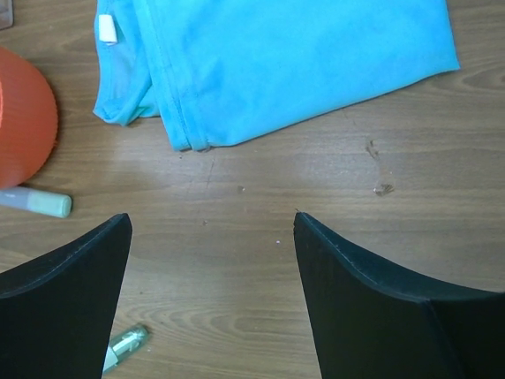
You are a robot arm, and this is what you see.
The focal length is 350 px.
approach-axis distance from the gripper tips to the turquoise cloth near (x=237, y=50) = 8.2 in
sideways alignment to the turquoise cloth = right 0.7 in
